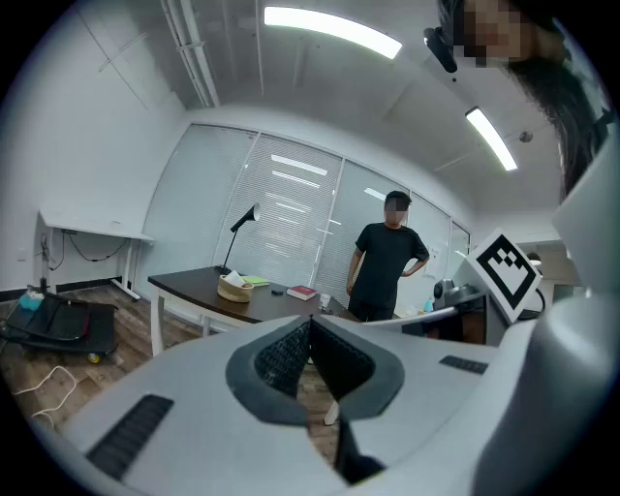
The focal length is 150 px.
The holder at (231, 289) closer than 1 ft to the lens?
no

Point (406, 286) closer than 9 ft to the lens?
yes

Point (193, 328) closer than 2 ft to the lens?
no

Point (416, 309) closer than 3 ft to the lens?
no

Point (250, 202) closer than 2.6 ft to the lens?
no

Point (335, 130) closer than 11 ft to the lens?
yes

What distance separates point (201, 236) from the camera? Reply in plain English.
From the viewpoint of this photo, point (201, 236) is 4.4 ft away.

